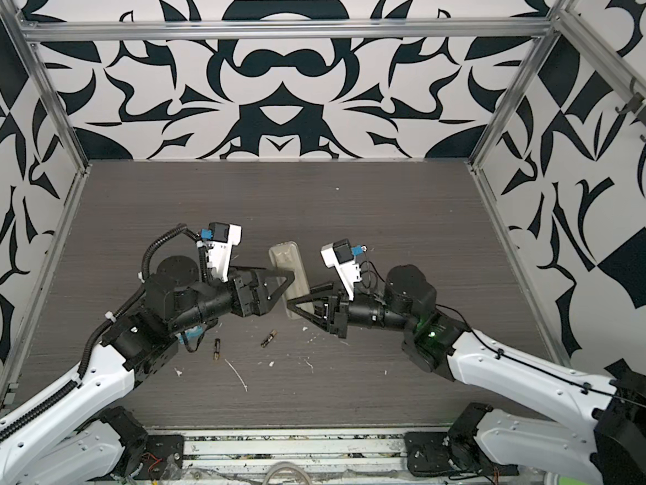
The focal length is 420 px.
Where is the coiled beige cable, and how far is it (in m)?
(287, 463), 0.768 m
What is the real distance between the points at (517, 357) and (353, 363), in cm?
38.8
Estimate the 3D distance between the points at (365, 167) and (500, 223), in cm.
39.9
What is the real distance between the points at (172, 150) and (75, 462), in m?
0.851
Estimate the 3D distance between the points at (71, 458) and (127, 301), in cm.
21.4
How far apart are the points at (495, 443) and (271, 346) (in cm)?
42.5
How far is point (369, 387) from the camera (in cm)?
83.6
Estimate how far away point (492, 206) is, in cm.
119.3
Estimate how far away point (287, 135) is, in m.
1.188
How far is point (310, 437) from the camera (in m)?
0.788
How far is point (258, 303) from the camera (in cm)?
61.5
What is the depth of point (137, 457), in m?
0.674
